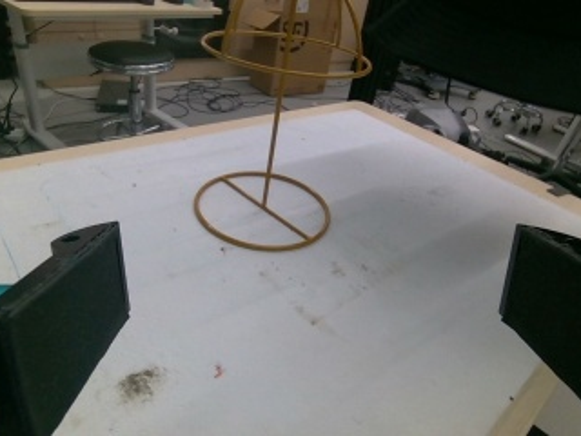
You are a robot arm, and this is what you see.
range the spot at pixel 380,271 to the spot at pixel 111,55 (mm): 1465
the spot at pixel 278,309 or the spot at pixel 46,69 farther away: spot at pixel 46,69
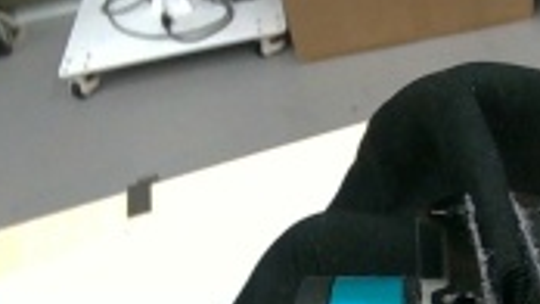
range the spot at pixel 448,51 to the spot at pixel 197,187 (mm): 1509
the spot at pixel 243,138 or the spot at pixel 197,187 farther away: spot at pixel 243,138
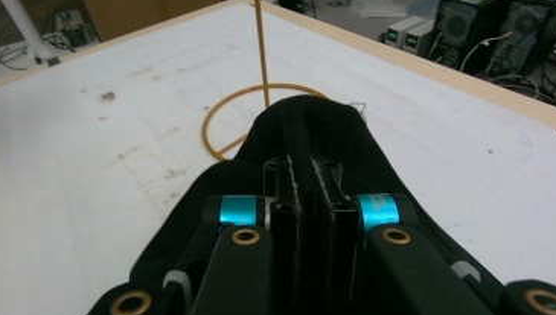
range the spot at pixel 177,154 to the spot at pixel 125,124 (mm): 103
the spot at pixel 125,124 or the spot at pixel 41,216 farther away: spot at pixel 125,124
